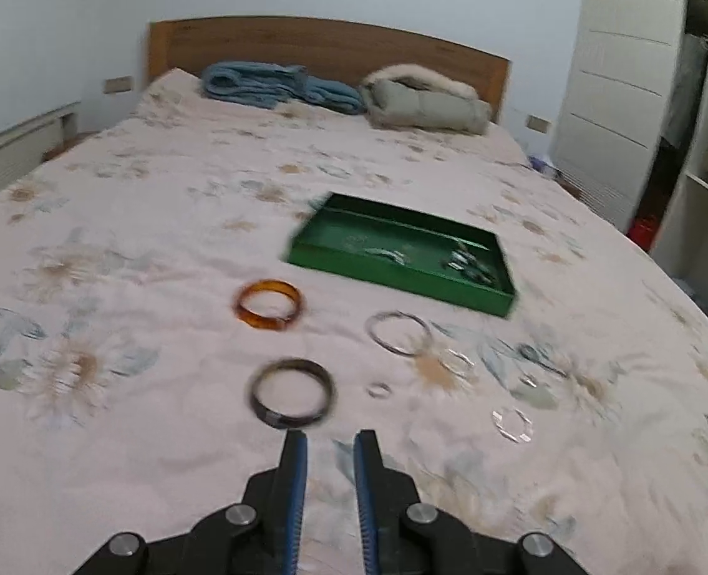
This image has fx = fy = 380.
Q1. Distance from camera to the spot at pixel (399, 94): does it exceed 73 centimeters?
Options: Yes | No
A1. Yes

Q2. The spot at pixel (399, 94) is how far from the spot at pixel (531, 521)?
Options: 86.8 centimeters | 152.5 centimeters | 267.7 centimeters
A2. 152.5 centimeters

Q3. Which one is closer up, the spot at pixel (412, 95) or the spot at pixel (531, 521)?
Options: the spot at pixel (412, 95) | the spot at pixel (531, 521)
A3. the spot at pixel (531, 521)

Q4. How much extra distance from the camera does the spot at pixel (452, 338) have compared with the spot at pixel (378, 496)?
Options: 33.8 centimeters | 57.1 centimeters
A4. 33.8 centimeters

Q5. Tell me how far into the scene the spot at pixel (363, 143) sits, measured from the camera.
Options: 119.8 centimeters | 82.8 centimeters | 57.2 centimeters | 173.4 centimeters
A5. 119.8 centimeters

